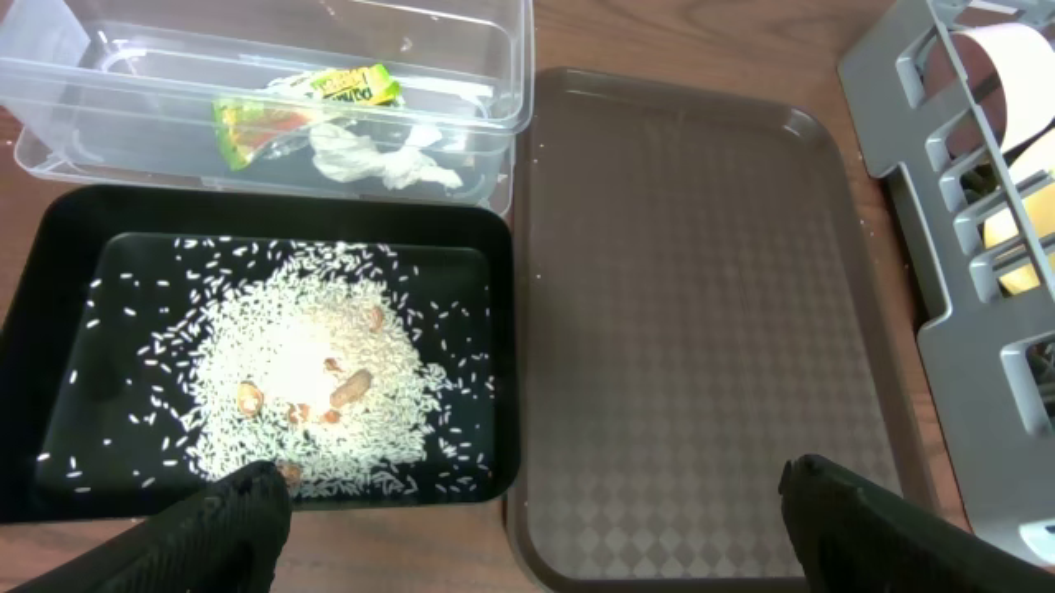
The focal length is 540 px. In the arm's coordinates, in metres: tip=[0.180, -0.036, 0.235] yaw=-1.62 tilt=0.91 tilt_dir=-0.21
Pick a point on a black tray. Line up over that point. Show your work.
Black tray: at (107, 231)
Spot straight below the gripper: (440, 527)
Error right in the image ≈ -0.225 m
Error up in the image ≈ 0.169 m
Image right, in the arm's axes = (cos(yaw), sin(yaw)) = (cos(-1.62), sin(-1.62)) = (-0.049, -0.999)
Image up, in the arm's axes = (-sin(yaw), cos(yaw)) = (0.999, -0.049)
Move = error right × image right + error up × image up = -0.225 × (-0.049, -0.999) + 0.169 × (0.999, -0.049) = (0.180, 0.216) m
Goal = tip + move = (0.180, -0.036) + (0.180, 0.216) = (0.360, 0.180) m
Distance to move = √(0.180² + 0.216²) = 0.281 m
Lined up before moving (within 0.02 m)? 0.281 ≥ 0.02, so no
